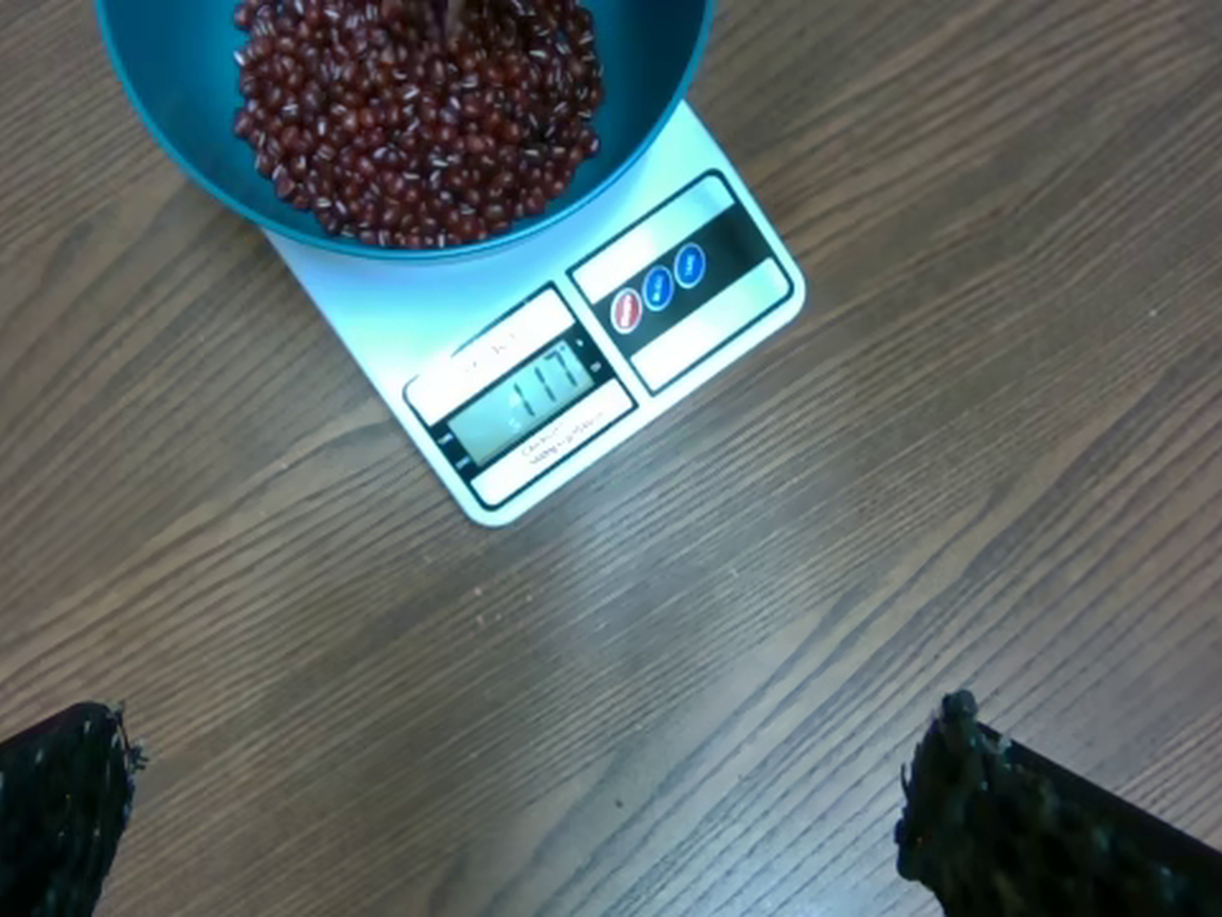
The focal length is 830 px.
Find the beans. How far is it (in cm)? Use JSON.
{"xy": [416, 115], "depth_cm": 26.7}
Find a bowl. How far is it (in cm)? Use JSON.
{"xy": [670, 80], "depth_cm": 23.8}
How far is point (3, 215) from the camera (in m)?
0.317
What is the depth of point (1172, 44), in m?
0.329
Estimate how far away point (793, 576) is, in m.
0.319
